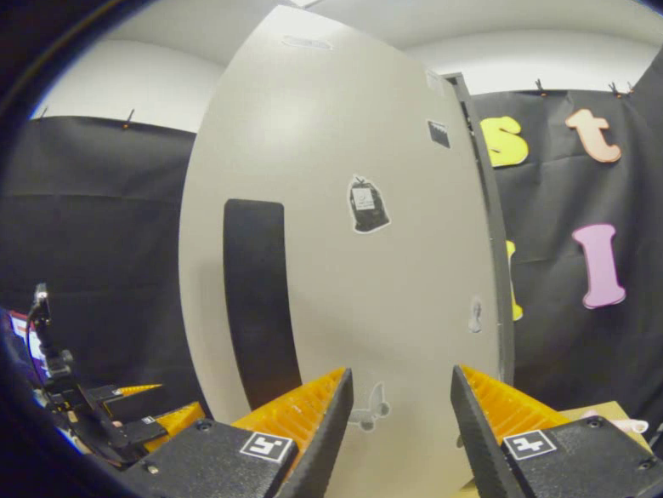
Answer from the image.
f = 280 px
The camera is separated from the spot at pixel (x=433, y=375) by 0.22 metres.
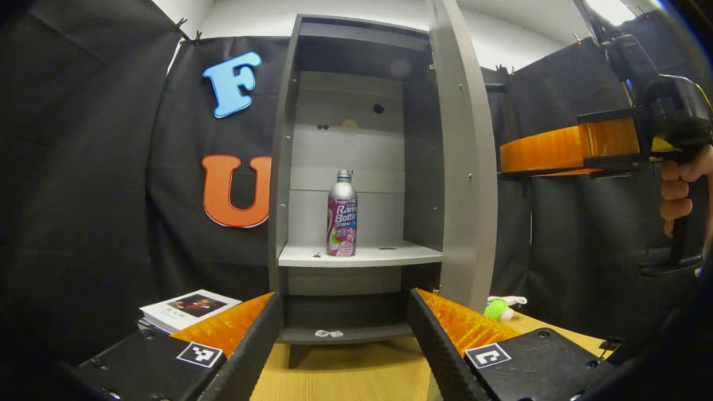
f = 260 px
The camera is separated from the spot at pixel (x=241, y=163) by 0.84 metres.
